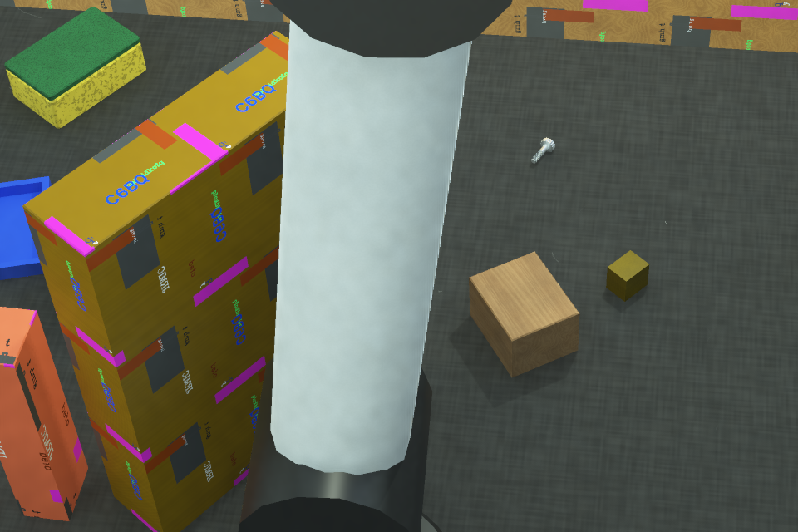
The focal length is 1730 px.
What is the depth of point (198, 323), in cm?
109.0
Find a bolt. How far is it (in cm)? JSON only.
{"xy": [545, 147], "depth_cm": 142.4}
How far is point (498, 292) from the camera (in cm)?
127.6
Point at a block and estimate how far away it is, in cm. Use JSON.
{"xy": [628, 275], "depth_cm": 130.8}
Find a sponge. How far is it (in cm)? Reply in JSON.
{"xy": [76, 66], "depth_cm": 147.2}
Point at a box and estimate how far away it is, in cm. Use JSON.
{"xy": [174, 285], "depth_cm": 105.0}
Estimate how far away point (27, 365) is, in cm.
110.5
